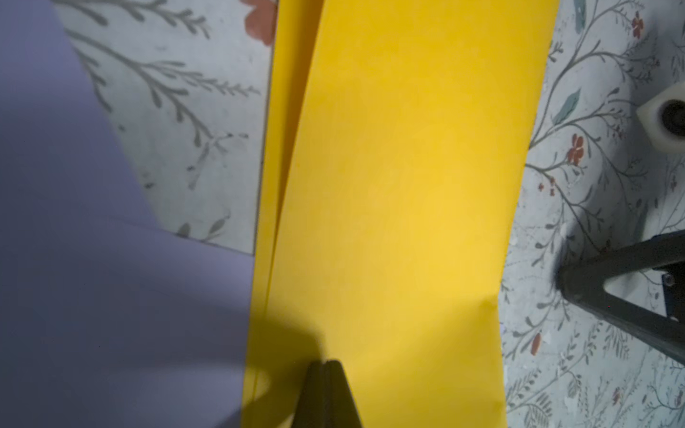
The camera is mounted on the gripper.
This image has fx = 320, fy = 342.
**Question:** What's the extra depth of the spot at pixel (663,196) beyond the spot at pixel (417,390)? In m, please.
**Answer:** 0.121m

**Question:** how far between the spot at pixel (494,38) and the spot at pixel (622,82)
In m, please.
**Answer:** 0.124m

**Question:** Is the spot at pixel (48,389) located more distant from the camera compared to the spot at pixel (494,38)?
**Answer:** Nope

